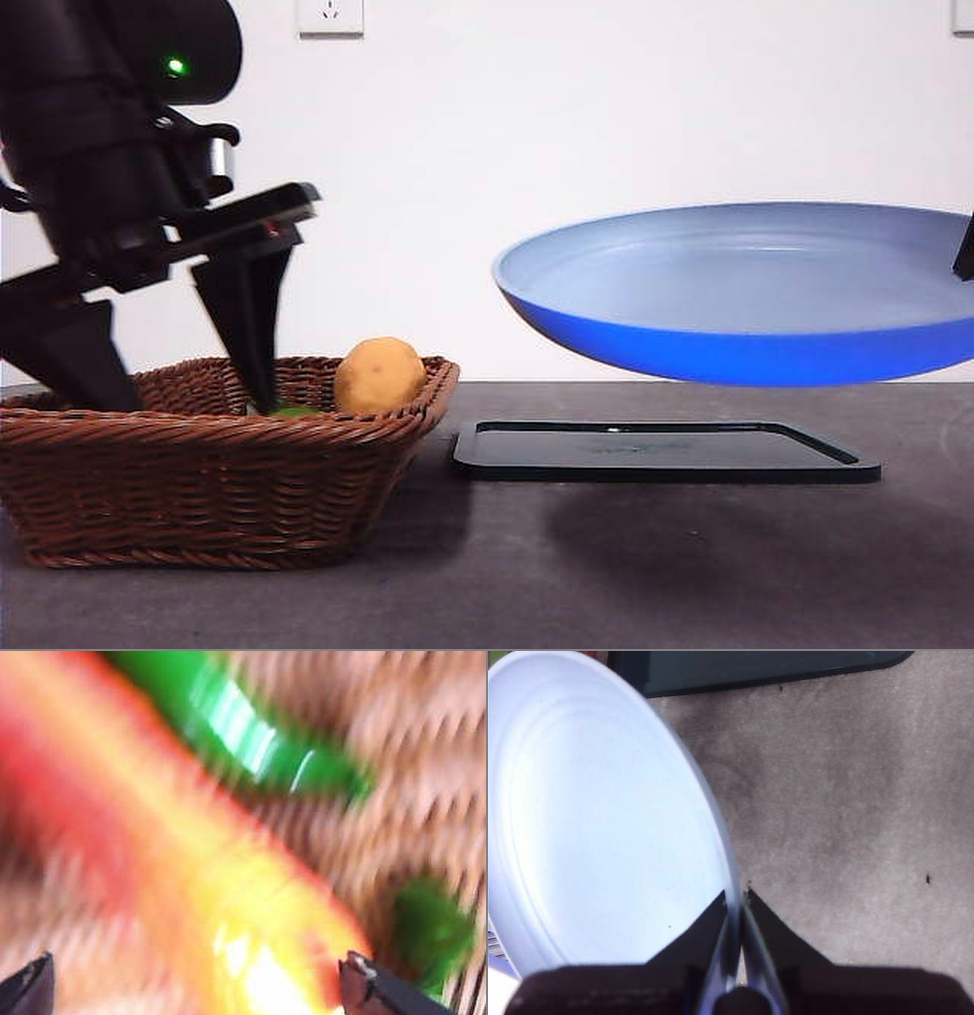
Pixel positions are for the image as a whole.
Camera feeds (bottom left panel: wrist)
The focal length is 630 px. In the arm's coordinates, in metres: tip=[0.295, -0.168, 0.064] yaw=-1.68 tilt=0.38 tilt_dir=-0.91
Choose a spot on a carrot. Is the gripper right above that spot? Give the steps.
Carrot: pixel (161, 847)
Spot straight below the gripper: (150, 937)
Gap right in the image ≈ -0.005 m
Gap up in the image ≈ 0.028 m
Image right, in the arm's axes = (cos(yaw), sin(yaw)) = (cos(-1.68), sin(-1.68)) = (-0.109, -0.994)
Image up, in the arm's axes = (-sin(yaw), cos(yaw)) = (0.994, -0.109)
Move = gap right × image right + gap up × image up = -0.005 × (-0.109, -0.994) + 0.028 × (0.994, -0.109) = (0.028, 0.002) m
Target = tip + move = (0.295, -0.168) + (0.028, 0.002) = (0.323, -0.166) m
Length of the move = √(0.028² + 0.002²) = 0.028 m
Lined up (within 0.02 m)? 0.028 ≥ 0.02, so no
